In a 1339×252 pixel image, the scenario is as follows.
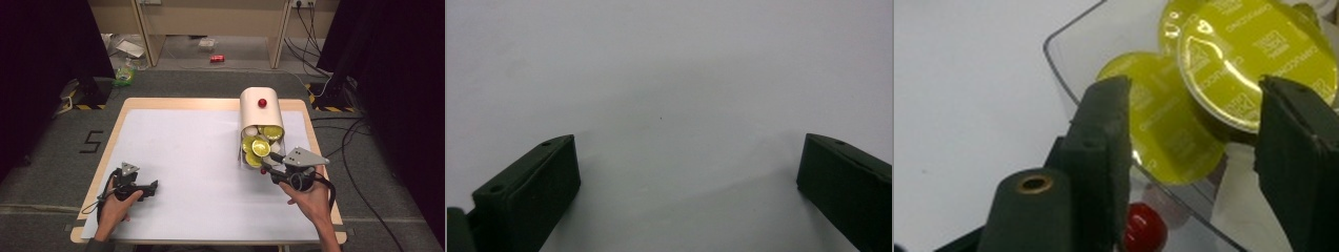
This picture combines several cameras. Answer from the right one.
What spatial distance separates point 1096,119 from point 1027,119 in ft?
0.77

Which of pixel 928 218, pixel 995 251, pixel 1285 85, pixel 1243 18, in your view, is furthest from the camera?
pixel 928 218

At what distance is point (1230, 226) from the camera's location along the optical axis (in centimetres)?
12.1

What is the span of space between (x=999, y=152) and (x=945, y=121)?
4.6cm

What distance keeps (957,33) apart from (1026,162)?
0.14 m

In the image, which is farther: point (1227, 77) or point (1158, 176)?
point (1158, 176)

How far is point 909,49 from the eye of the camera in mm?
351

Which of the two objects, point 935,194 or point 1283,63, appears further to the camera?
point 935,194

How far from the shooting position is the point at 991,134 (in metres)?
0.30

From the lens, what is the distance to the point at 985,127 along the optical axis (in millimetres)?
307

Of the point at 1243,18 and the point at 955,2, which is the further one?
the point at 955,2

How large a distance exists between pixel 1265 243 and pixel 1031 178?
0.226 ft

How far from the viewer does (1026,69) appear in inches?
13.56

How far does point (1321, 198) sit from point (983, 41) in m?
0.33

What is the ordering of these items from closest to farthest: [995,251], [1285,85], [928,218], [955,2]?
[995,251], [1285,85], [928,218], [955,2]

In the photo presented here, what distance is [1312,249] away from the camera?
0.249ft

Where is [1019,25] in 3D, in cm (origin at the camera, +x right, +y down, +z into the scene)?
(-8.2, -8.7, 37.8)

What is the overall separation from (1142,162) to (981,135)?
0.623 ft

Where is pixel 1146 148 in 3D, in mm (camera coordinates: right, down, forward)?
(10, 7, 145)

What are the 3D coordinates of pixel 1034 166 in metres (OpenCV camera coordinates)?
(-0.052, 0.025, 0.290)

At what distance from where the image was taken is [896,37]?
0.36 m

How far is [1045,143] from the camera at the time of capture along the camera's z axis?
30.1 cm

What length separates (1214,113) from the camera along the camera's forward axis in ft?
0.37
